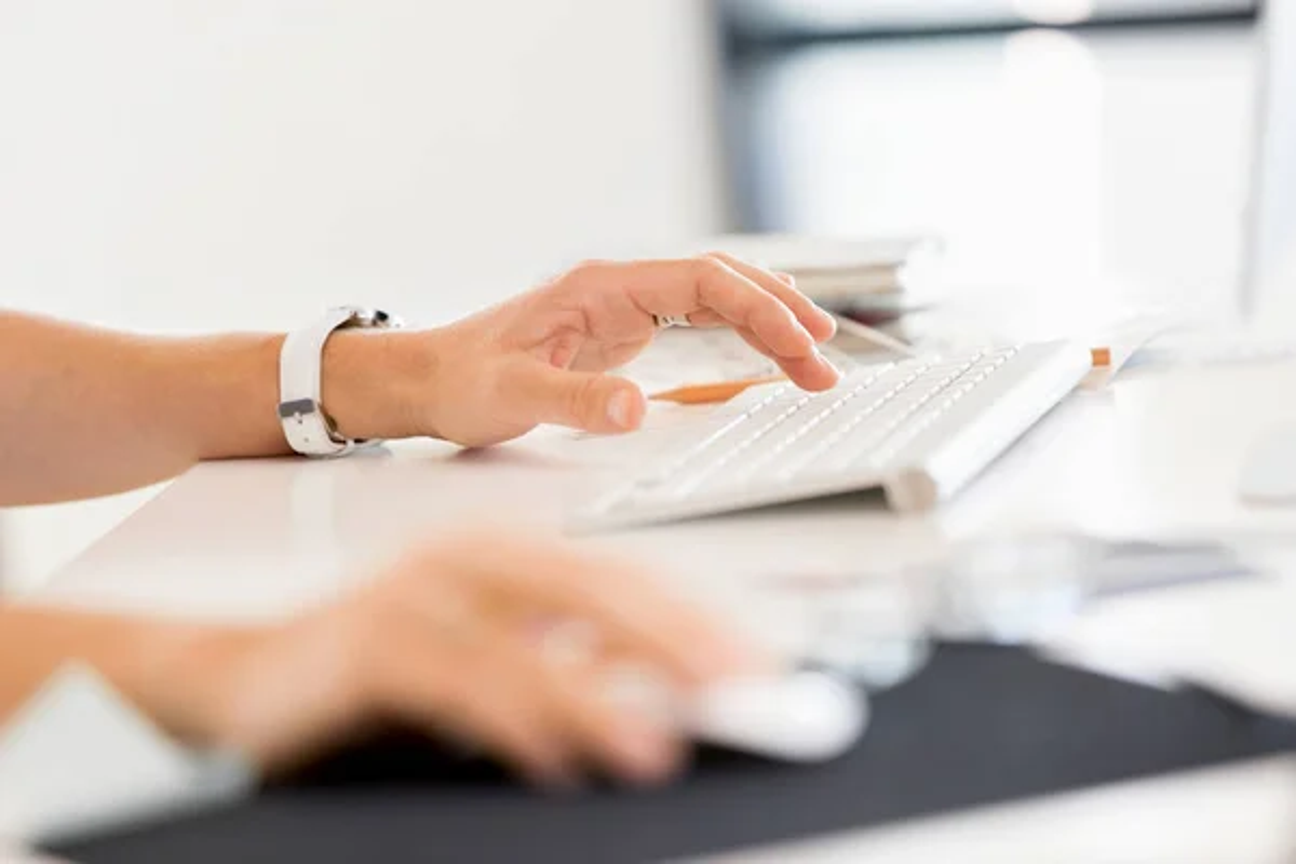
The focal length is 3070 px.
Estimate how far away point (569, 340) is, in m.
1.305
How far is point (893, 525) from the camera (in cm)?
104.9
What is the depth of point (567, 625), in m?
0.819
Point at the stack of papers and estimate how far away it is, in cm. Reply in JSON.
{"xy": [837, 262], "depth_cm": 163.2}
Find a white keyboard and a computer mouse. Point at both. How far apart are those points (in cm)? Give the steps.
White keyboard: pixel (852, 437), depth: about 113.4 cm
Computer mouse: pixel (778, 716), depth: about 79.4 cm
Offset across the image: about 8.3 cm
Depth offset = 113.4 - 79.4 = 34.0 cm
Total distance = sqrt(offset across the image^2 + depth offset^2) = sqrt(8.3^2 + 34.0^2) = 35.0 cm
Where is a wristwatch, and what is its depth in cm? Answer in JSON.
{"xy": [307, 381], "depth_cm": 130.0}
